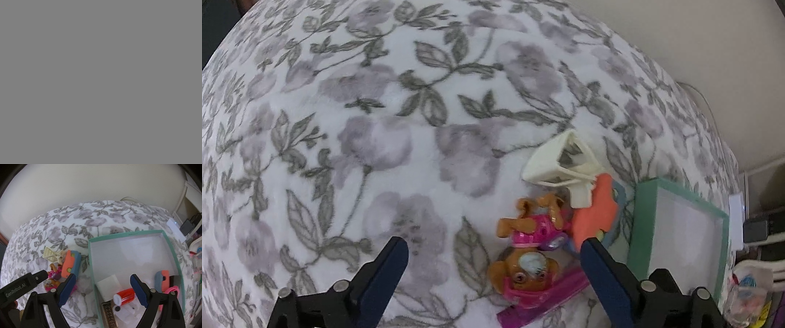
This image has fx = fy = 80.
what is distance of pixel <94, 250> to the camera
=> 7.7 inches
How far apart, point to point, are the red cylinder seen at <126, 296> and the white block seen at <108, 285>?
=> 1.6 inches
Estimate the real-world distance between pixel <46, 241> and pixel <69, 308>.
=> 9.1 inches
